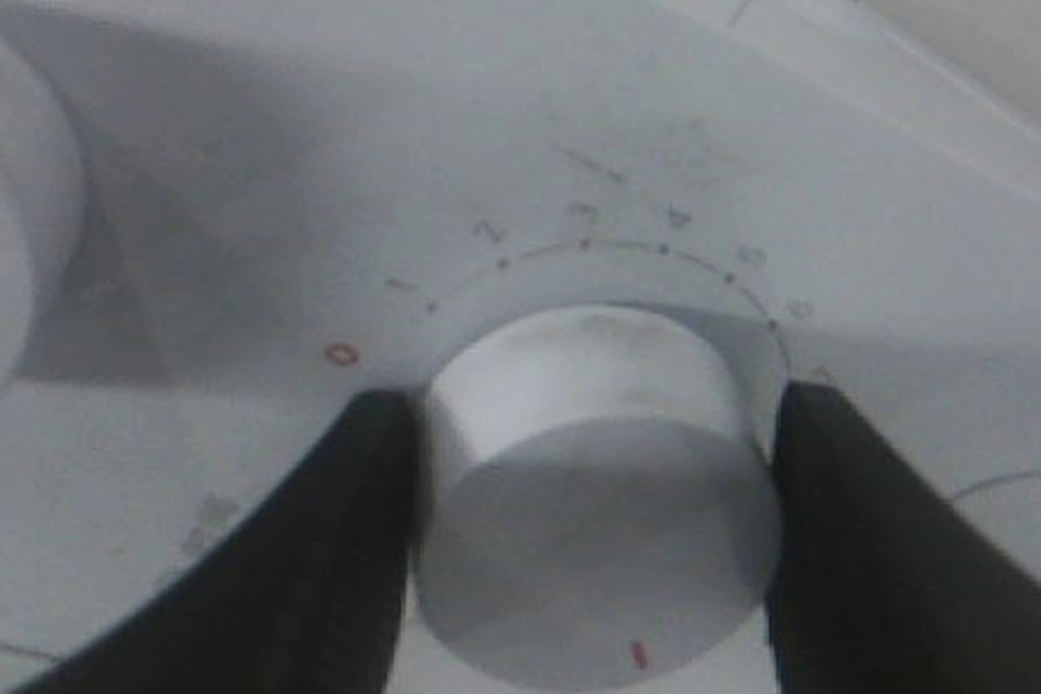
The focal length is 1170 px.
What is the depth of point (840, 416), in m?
0.11
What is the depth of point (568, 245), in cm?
11.4
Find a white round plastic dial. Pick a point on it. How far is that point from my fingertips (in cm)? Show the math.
Where the fingertips would meet: at (581, 482), depth ≈ 12.0 cm
White round plastic dial: at (601, 516), depth ≈ 10.7 cm
Forward = object depth − fingertip depth = 10.7 − 12.0 = -1.3 cm
Right of the fingertips ≈ 0.2 cm
Down from the fingertips ≈ 0.0 cm
Distance = √(forward² + right² + down²) = √((-1.3)² + 0.2² + 0.0²) = 1.3 cm
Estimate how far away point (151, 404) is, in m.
0.11
